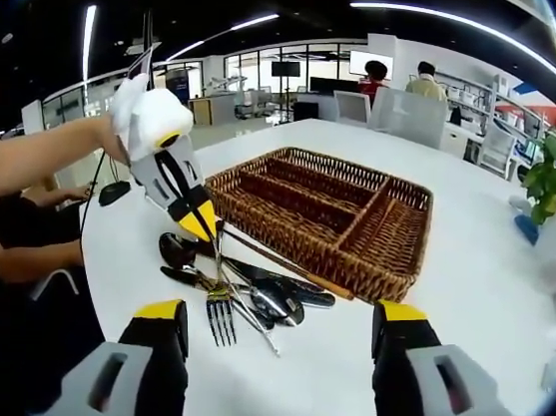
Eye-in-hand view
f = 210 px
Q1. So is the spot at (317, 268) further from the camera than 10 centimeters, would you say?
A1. Yes.

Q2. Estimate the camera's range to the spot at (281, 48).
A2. From where the picture was taken, the spot at (281, 48) is about 442.6 centimeters away.

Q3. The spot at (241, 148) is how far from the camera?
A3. Measured from the camera, the spot at (241, 148) is 67.1 centimeters away.

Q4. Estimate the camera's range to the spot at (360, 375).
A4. The distance between the lens and the spot at (360, 375) is 13.5 centimeters.

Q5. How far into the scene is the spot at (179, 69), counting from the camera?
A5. The depth at the spot at (179, 69) is 473.3 centimeters.

